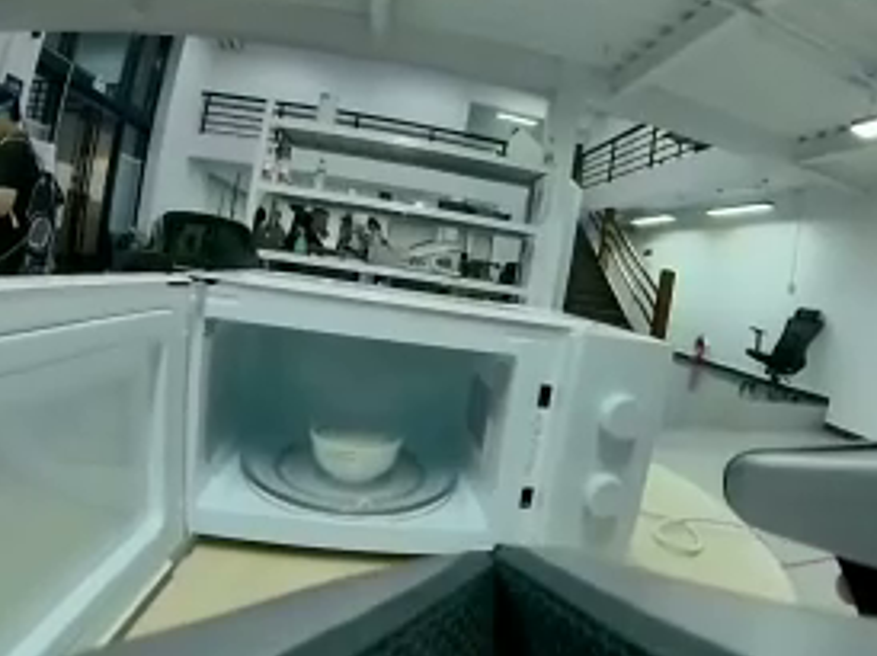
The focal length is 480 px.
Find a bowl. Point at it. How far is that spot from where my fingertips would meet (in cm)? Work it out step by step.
Where the fingertips would meet: pixel (520, 537), depth: about 11.0 cm
Bowl: pixel (353, 456), depth: about 48.7 cm
Ahead = object depth - fingertip depth = 48.7 - 11.0 = 37.7 cm
Right of the fingertips: about -14.8 cm
Down from the fingertips: about 9.5 cm
Straight-line distance = sqrt(ahead^2 + right^2 + down^2) = sqrt(37.7^2 + (-14.8)^2 + 9.5^2) = 41.6 cm
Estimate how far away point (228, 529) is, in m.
0.40
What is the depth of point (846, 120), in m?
3.35
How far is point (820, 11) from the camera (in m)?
2.19
